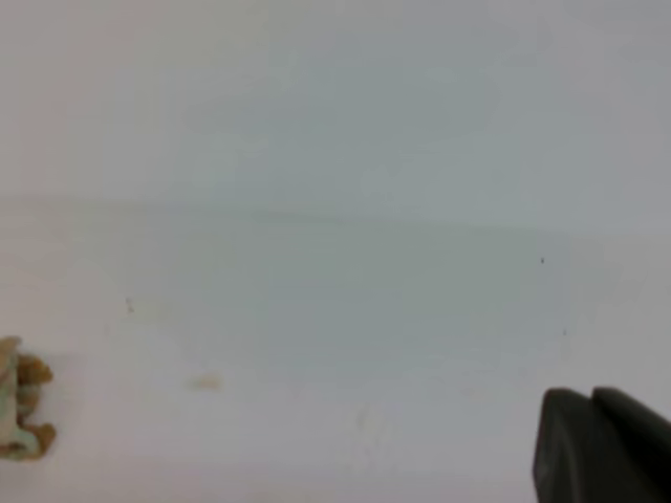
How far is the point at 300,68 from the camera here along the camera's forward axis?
1.880ft

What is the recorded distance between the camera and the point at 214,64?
0.565m

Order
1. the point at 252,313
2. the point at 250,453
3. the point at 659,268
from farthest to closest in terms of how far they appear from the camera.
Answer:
1. the point at 659,268
2. the point at 252,313
3. the point at 250,453

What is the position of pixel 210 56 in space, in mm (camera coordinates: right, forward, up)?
(-100, 562, 188)

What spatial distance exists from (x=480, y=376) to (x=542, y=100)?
29.1 centimetres

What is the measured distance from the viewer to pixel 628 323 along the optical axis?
562mm

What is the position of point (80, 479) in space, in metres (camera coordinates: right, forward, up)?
(-0.130, 0.342, -0.111)

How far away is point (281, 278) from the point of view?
537 millimetres

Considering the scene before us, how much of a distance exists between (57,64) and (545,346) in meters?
0.471

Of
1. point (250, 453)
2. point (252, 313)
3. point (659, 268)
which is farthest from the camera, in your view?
point (659, 268)

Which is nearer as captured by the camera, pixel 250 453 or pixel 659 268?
pixel 250 453

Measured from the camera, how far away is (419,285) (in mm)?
562

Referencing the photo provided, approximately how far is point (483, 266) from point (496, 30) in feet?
0.698

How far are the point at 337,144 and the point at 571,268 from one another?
10.27 inches

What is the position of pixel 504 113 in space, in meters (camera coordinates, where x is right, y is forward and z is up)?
(0.171, 0.609, 0.149)

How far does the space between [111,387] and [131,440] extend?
0.155 feet

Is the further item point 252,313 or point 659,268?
point 659,268

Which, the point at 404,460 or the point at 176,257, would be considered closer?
the point at 404,460

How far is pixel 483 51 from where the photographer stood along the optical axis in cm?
58.0

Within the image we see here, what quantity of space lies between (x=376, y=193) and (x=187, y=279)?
0.221 m

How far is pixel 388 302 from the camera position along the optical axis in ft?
1.740

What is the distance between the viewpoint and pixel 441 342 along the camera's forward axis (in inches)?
19.49

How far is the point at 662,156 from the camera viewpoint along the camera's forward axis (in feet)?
2.113
